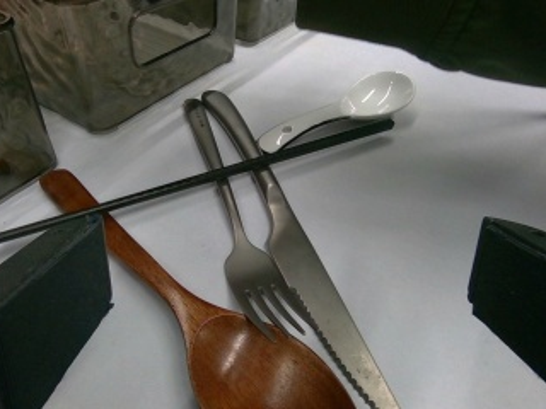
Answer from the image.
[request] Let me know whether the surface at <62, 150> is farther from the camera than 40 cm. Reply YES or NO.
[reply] NO.
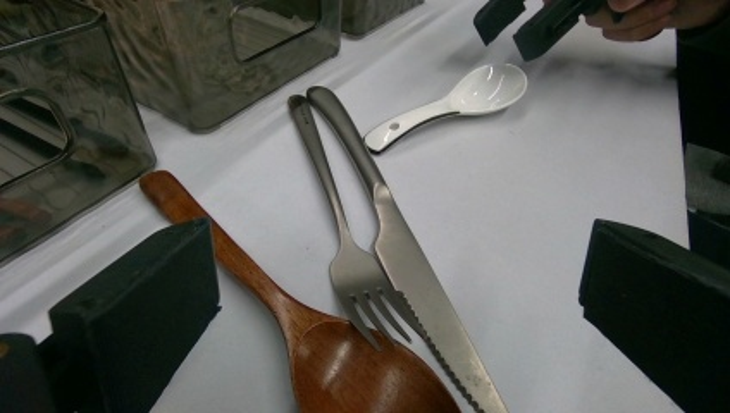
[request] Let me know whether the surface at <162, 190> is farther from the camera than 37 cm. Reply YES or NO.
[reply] NO.
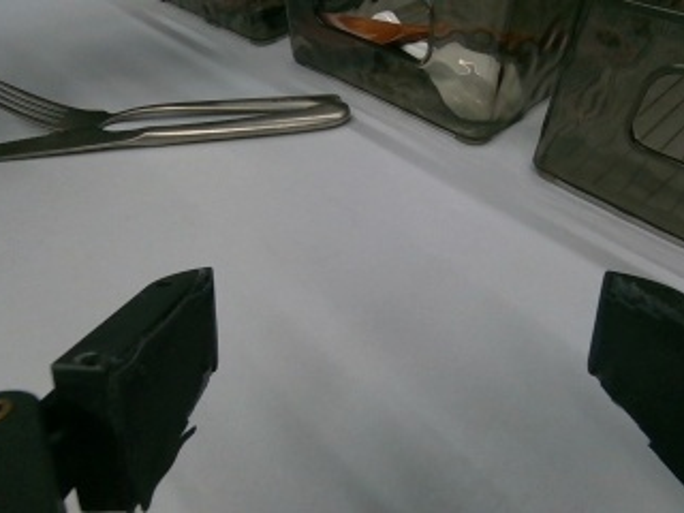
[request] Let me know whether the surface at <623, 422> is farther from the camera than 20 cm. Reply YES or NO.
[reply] NO.
